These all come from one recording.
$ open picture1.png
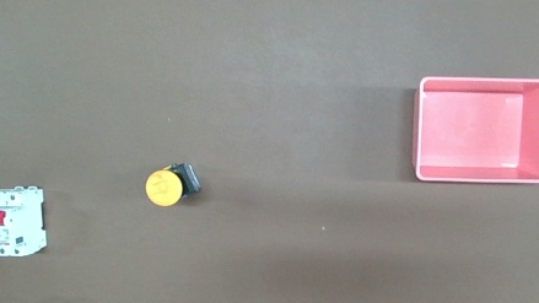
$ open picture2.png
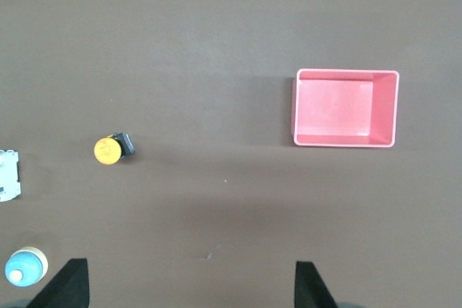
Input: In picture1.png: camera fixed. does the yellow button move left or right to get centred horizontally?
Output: Right
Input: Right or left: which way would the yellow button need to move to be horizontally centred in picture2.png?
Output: Right
